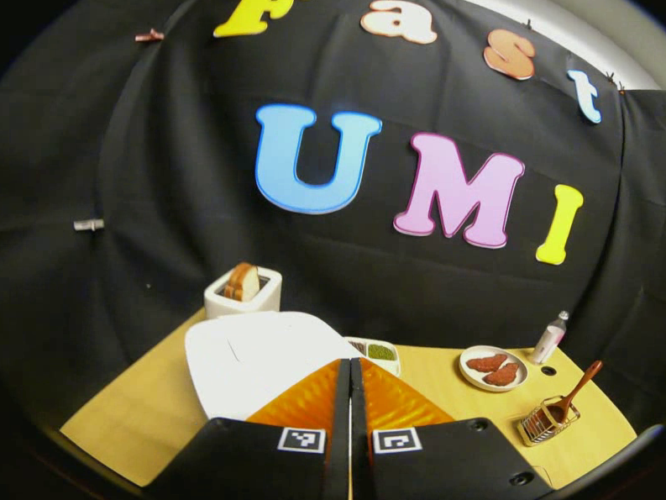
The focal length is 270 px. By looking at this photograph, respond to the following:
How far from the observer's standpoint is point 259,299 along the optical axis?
1.651 ft

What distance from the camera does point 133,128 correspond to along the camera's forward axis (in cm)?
57.9

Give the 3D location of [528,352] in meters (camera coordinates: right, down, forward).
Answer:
(0.617, 0.388, 0.632)

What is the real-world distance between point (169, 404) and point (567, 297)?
4.004 ft

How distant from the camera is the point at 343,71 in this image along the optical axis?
22.80 inches

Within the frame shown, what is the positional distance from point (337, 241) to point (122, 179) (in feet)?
2.326

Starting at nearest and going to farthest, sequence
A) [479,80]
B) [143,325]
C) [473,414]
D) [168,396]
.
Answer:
[168,396]
[473,414]
[479,80]
[143,325]

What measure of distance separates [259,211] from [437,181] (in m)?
0.478

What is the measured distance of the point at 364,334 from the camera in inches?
30.45

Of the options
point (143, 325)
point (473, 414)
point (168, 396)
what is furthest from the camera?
point (143, 325)

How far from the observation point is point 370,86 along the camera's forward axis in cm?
59.2

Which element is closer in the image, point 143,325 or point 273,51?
point 273,51

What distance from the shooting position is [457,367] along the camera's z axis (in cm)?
58.9

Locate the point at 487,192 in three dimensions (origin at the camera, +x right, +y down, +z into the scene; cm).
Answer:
(42.0, -17.2, 62.8)

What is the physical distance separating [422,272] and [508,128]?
21.64 inches

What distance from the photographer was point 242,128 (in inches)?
24.62

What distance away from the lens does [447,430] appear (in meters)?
0.073

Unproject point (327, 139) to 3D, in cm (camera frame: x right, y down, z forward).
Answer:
(-1.8, -32.3, 63.8)

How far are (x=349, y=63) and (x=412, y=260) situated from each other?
0.652 m

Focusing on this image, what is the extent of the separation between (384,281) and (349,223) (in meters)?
0.205

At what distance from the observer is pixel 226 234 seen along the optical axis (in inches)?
27.62

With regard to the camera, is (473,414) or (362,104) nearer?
(473,414)
